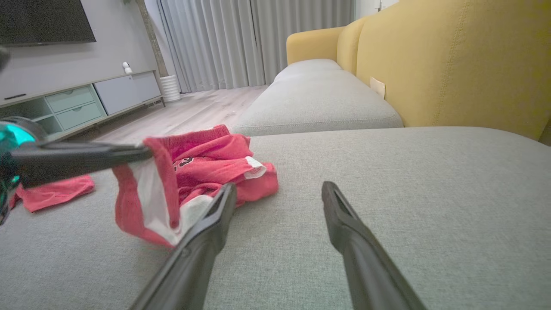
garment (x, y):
(206, 163)
